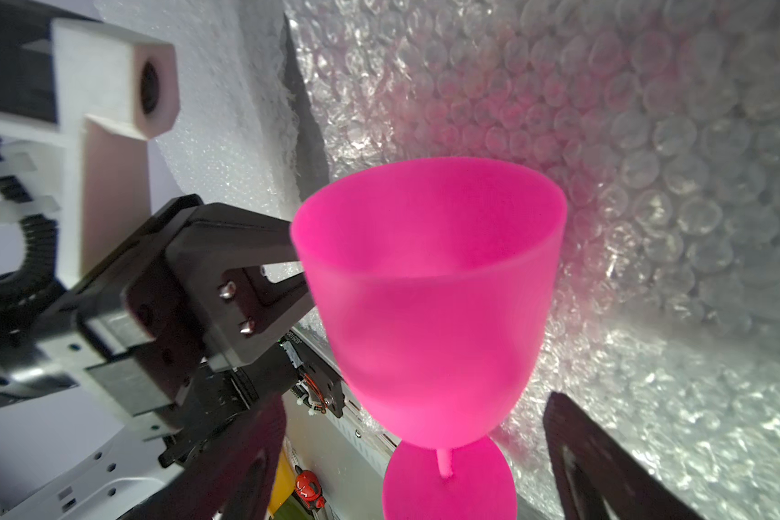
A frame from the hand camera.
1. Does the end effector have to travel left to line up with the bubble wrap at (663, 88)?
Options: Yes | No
No
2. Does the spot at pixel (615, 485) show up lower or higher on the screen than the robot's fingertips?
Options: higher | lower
lower
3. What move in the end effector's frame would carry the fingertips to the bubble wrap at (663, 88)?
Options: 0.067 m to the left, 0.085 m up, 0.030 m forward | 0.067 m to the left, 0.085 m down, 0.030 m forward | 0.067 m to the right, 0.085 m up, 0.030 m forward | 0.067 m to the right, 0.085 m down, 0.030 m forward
0.067 m to the right, 0.085 m up, 0.030 m forward
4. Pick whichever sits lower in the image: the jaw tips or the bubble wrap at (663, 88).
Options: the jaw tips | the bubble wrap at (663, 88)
the jaw tips
